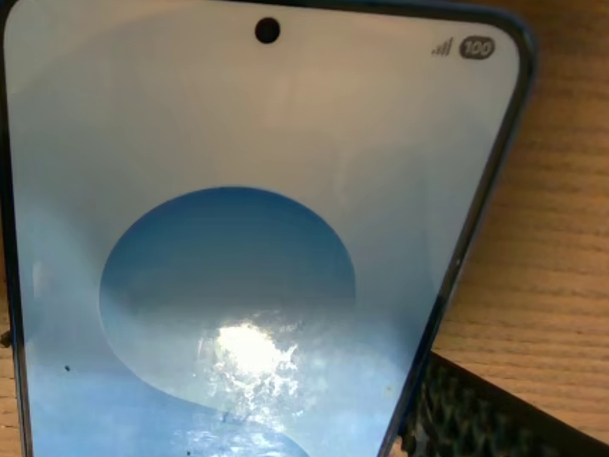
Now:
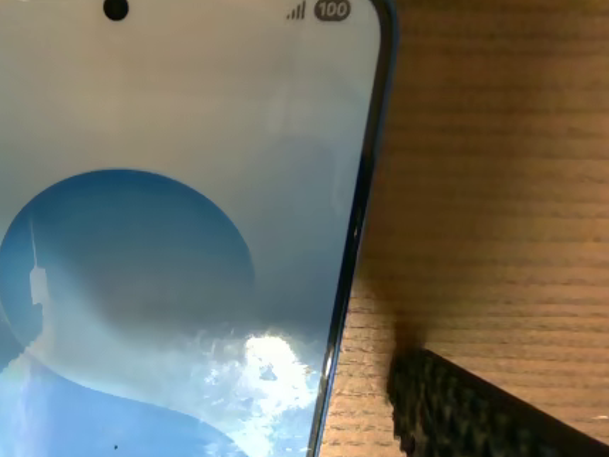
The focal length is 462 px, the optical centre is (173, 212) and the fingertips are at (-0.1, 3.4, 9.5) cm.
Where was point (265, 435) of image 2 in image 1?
[337, 446]
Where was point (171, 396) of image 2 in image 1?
[252, 406]
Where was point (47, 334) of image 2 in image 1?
[139, 341]
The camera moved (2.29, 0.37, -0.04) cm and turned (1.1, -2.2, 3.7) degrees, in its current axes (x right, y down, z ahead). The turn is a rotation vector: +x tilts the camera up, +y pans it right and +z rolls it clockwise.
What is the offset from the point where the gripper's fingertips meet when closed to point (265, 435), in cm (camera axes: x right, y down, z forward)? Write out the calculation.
In image 1: (337, 446)
Lens distortion: small
With the camera's turn undone = (337, 446) rotated by (-1.1, 2.2, -3.7) degrees = (375, 449)
Shift in x = 375 - 265 = 110 px
Pixels from centre = 375 - 173 = 202 px
Depth = (focal length · move right - pixels from centre · move ahead) / shift = (462 · 2.29 - 202 · (-0.04)) / 110 = (1057.98 - (-8.08)) / 110 = 1066.06 / 110 = 9.7 cm
Right of the camera = (x - centre x) · depth / focal length = (265 - 173) · 9.7 / 462 = 1.9 cm
Down from the camera = (y - centre y) · depth / focal length = (435 - 212) · 9.7 / 462 = 4.7 cm
Offset = (right, down, depth) - fingertips = (1.9, 4.7, 9.7) - (-0.1, 3.4, 9.5) = (2.0, 1.3, 0.2) cm
Between the fingers? maybe
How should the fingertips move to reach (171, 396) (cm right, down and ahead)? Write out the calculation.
In image 1: (252, 406)
Lens distortion: small
With the camera's turn undone = (252, 406) rotated by (-1.1, 2.2, -3.7) degrees = (284, 412)
Shift in x = 284 - 171 = 113 px
Pixels from centre = 284 - 173 = 111 px
Depth = (focal length · move right - pixels from centre · move ahead) / shift = (462 · 2.29 - 111 · (-0.04)) / 113 = (1057.98 - (-4.44)) / 113 = 1062.42 / 113 = 9.4 cm
Right of the camera = (x - centre x) · depth / focal length = (171 - 173) · 9.4 / 462 = 0.0 cm
Down from the camera = (y - centre y) · depth / focal length = (396 - 212) · 9.4 / 462 = 3.7 cm
Offset = (right, down, depth) - fingertips = (0.0, 3.7, 9.4) - (-0.1, 3.4, 9.5) = (0.1, 0.3, -0.1) cm
Between the fingers? yes
